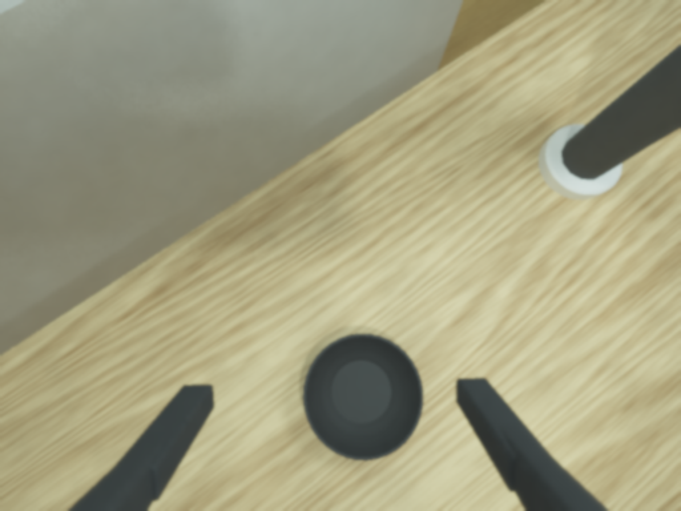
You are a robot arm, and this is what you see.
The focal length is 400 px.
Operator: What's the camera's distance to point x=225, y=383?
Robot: 42.1 cm
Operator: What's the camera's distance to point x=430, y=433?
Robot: 41.2 cm
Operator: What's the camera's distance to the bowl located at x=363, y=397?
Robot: 41.6 cm
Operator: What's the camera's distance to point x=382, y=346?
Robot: 41.0 cm
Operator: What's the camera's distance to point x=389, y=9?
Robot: 77.2 cm
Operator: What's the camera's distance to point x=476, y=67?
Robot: 51.2 cm
